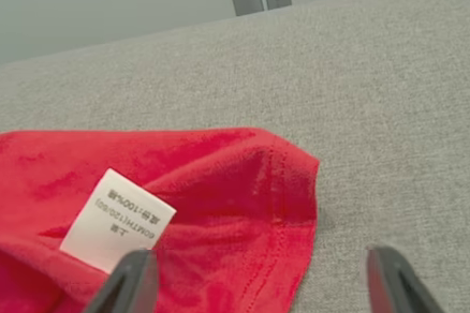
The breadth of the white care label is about 24 millimeters.
